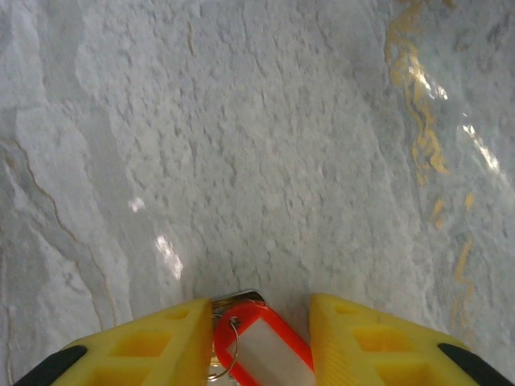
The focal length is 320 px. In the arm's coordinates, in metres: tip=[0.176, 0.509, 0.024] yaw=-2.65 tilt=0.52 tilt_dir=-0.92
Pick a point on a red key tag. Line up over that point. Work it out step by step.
Red key tag: at (272, 355)
Spot straight below the gripper: (262, 311)
Offset right in the image ≈ 0.003 m
Offset up in the image ≈ -0.014 m
Image right, in the arm's axes = (cos(yaw), sin(yaw)) = (cos(-2.65), sin(-2.65)) = (-0.882, -0.472)
Image up, in the arm's axes = (-sin(yaw), cos(yaw)) = (0.472, -0.882)
Move = offset right × image right + offset up × image up = 0.003 × (-0.882, -0.472) + (-0.014) × (0.472, -0.882) = (-0.009, 0.011) m
Goal = tip + move = (0.176, 0.509) + (-0.009, 0.011) = (0.167, 0.520) m
Distance to move = √((-0.009)² + 0.011²) = 0.014 m
Lined up already (within 0.02 m)? 0.014 < 0.02, so yes
